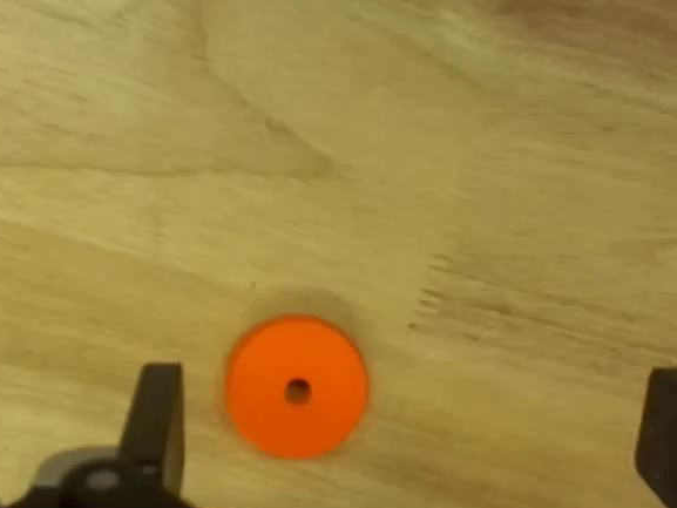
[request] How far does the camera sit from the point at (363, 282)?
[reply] Approximately 0.228 meters.
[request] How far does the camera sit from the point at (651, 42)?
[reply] Approximately 0.239 meters.
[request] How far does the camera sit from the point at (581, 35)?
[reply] Approximately 0.235 meters.
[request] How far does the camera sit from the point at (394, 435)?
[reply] Approximately 0.234 meters.
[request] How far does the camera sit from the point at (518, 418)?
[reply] Approximately 0.240 meters.
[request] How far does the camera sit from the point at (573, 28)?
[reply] Approximately 0.234 meters.
